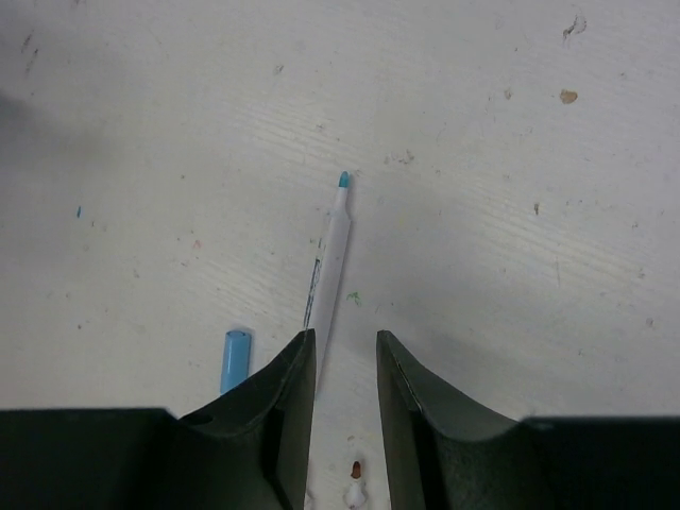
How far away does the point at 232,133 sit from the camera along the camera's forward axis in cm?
20.3

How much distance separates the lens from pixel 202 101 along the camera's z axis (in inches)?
8.07

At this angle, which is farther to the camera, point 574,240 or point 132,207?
point 132,207

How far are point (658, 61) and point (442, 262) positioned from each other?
0.12m

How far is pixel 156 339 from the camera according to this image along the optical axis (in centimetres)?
22.1

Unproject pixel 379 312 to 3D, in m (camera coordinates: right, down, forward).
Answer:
(0.015, 0.024, 0.195)

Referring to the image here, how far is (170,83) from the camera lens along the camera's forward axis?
0.682ft

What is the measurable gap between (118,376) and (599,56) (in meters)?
0.28

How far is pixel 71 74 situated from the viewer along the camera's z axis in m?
0.22

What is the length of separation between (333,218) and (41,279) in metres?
0.17

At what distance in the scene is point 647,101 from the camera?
0.543ft

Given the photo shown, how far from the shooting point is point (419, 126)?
0.18 metres

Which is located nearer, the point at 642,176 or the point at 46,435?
the point at 46,435

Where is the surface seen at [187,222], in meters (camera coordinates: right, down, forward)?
(-0.082, -0.020, 0.212)

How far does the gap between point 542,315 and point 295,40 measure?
167 millimetres

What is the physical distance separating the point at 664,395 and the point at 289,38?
22.7cm

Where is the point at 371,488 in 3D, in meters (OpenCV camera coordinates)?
(0.011, 0.110, 0.202)

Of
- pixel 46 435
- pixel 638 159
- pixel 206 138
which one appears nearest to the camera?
pixel 46 435

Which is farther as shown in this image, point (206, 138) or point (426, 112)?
point (206, 138)

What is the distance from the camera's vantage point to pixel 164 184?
213 millimetres

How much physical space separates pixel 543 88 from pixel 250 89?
0.432 feet

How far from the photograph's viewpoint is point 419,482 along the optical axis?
0.07m

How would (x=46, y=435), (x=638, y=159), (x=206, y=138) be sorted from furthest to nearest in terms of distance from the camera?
(x=206, y=138)
(x=638, y=159)
(x=46, y=435)
